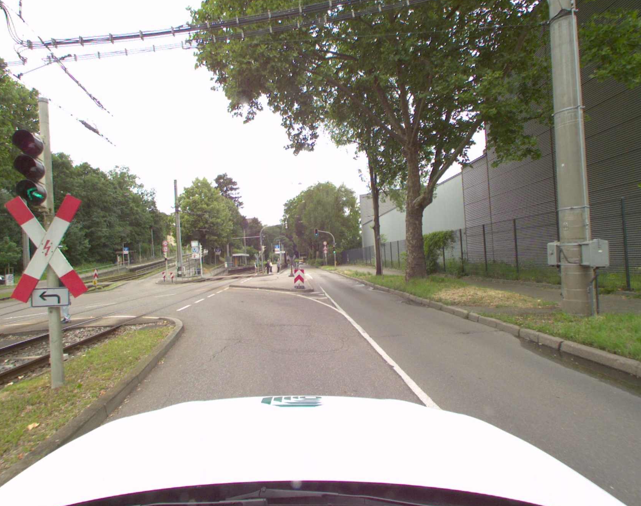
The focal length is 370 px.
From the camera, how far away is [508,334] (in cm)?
784

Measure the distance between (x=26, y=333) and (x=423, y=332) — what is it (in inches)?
390

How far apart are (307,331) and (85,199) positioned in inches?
2550

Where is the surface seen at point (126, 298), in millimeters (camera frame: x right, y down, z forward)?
(-10240, 2353, 18574)

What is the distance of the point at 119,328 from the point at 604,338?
32.5 ft

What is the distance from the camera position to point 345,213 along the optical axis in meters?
70.9

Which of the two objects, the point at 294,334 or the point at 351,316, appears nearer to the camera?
the point at 294,334

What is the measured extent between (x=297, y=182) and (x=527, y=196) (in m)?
25.0

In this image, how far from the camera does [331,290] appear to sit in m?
19.2

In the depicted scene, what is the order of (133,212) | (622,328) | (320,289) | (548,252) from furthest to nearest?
(133,212) > (320,289) > (548,252) > (622,328)

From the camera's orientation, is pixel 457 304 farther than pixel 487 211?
No

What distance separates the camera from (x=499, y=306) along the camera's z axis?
10.4 metres

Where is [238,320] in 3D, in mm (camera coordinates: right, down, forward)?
(-2214, 1749, 9633)

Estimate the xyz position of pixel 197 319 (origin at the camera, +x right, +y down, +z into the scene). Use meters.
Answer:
(-3.35, 1.78, 9.77)

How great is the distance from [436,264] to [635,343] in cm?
1965

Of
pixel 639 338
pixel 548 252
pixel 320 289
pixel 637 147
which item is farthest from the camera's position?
pixel 320 289

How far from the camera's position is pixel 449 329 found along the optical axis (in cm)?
845

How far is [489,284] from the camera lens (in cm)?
1656

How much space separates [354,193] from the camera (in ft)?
244

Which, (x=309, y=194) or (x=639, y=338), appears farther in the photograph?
(x=309, y=194)

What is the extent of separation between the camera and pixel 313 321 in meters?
9.45

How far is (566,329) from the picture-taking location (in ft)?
22.3

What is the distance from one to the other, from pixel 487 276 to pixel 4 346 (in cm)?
1851
